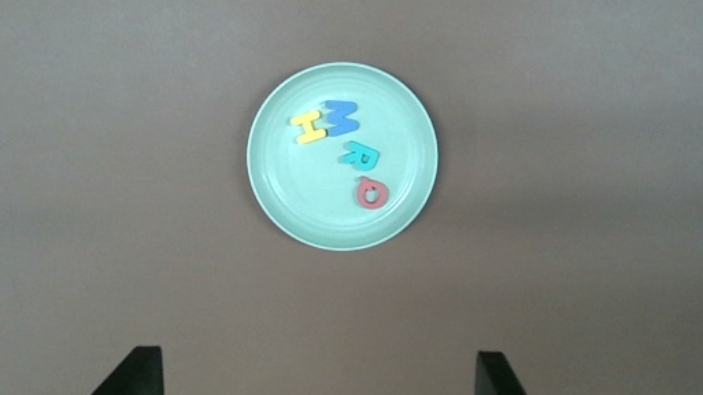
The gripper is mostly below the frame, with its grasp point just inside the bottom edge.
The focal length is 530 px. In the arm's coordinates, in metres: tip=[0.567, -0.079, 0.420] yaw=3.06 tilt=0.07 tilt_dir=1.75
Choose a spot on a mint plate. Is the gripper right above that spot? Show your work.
Mint plate: at (307, 202)
Going straight down, the gripper lands at: (337, 173)
Gap right in the image ≈ -0.034 m
Gap up in the image ≈ -0.032 m
Image right, in the arm's axes = (cos(yaw), sin(yaw)) = (cos(3.06), sin(3.06)) = (-0.997, 0.082)
Image up, in the arm's axes = (-sin(yaw), cos(yaw)) = (-0.082, -0.997)
Move = gap right × image right + gap up × image up = -0.034 × (-0.997, 0.082) + (-0.032) × (-0.082, -0.997) = (0.037, 0.029) m
Goal = tip + move = (0.567, -0.079) + (0.037, 0.029) = (0.604, -0.050) m
Length of the move = √(0.037² + 0.029²) = 0.047 m
Lined up (within 0.02 m)? 0.047 ≥ 0.02, so no
